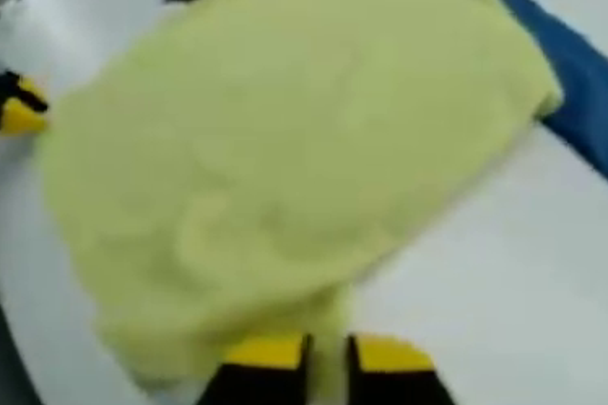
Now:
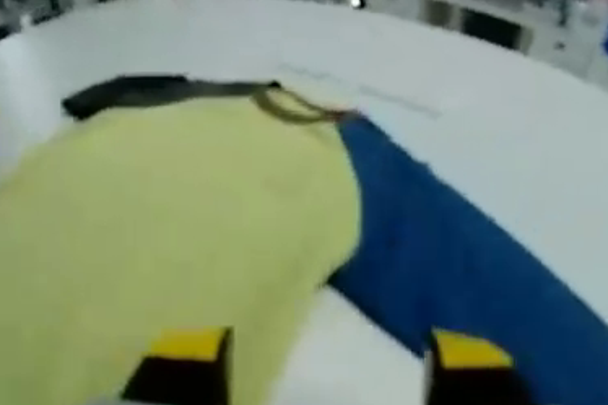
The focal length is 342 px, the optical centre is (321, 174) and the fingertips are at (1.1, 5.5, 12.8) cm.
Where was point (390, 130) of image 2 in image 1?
[540, 2]
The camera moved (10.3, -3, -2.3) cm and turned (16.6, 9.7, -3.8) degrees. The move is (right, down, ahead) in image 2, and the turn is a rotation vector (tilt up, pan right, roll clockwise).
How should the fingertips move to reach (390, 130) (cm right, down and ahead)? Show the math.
Same point in image 1: (540, 2)
Lens distortion: too large to triangulate
Depth: about 36.2 cm
Right of the camera: about 7.6 cm
Down from the camera: about -4.7 cm
From the fingertips = (right, down, depth) - fingertips = (7.6, -4.7, 36.2) - (1.1, 5.5, 12.8) = (6.5, -10.2, 23.4) cm
Between the fingers? no
